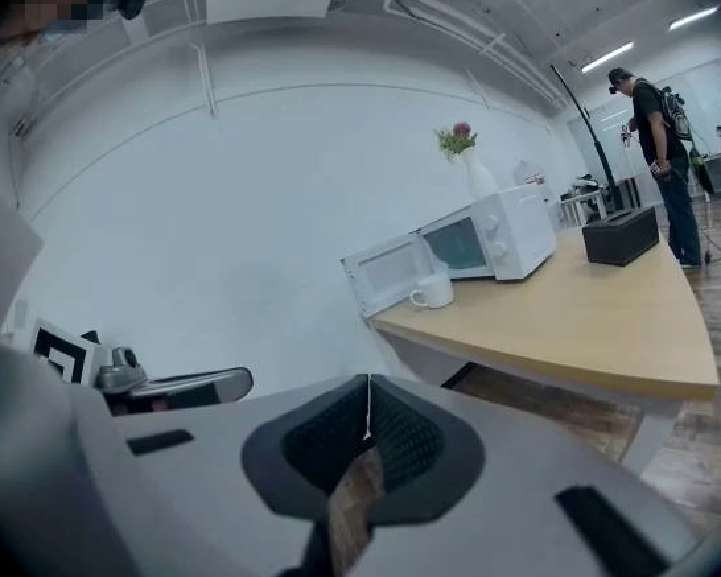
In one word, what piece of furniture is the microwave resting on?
Table
From where this photo was taken, how far away is point (503, 370)?
0.293 m
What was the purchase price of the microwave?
The price of the microwave cannot be determined from the photo.
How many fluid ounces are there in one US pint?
16 US fluid ounces
Is point (337, 362) more in the foreground than the cup at (432, 291)?
no
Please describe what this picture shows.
The picture shows a wrist or hand-held gripper camera's view of a wooden-topped table holding an open white microwave, a white mug, a vase of flowers and a black box, with a person standing in the background.
Report the depth value at point (204, 366).
0.738 m
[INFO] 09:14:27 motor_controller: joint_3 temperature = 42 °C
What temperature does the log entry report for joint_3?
The log entry reports a temperature of 42 °C.
How far is point (349, 160) from me, looking through this camera?
0.979 m
